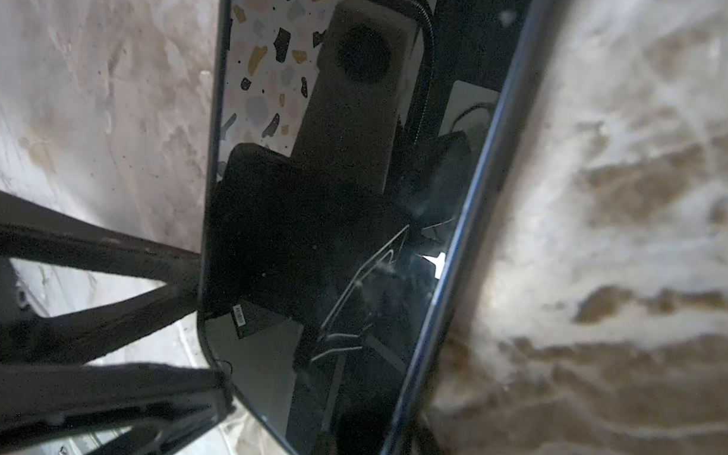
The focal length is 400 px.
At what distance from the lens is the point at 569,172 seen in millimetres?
66

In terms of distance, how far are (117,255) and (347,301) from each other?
0.225 ft

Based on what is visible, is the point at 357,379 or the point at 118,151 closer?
the point at 357,379

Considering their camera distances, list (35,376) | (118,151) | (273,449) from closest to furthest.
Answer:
(35,376)
(273,449)
(118,151)

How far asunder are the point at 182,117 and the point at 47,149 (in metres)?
0.120

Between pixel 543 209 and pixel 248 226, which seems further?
pixel 248 226

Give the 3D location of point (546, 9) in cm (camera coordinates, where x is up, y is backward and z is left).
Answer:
(3.2, -6.1, -2.8)

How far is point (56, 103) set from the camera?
18.1 cm

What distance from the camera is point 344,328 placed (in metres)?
0.096

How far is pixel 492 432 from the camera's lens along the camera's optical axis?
0.084m

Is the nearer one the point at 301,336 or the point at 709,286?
the point at 709,286

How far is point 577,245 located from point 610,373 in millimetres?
22

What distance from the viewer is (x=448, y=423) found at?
9.0 centimetres

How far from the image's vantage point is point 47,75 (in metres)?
0.180

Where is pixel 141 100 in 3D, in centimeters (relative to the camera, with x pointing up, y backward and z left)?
(4.1, -14.0, 7.6)

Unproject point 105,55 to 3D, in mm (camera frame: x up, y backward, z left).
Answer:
(59, -148, 94)

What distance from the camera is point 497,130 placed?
6.8 centimetres

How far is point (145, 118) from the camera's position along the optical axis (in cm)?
14.1

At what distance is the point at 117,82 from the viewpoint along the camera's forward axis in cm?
14.7

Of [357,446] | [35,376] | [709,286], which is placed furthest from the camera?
[357,446]

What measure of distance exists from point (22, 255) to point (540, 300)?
0.126 metres

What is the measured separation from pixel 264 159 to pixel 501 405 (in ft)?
0.249

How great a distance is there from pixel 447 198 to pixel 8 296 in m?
0.130
